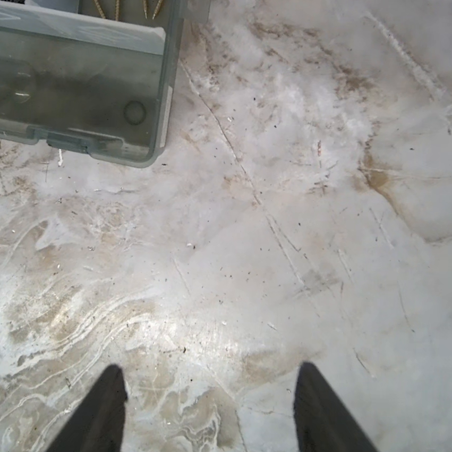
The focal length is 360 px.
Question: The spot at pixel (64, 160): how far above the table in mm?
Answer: ~0 mm

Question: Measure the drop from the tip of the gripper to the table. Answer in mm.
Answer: ~152 mm

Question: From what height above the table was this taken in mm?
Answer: ~241 mm

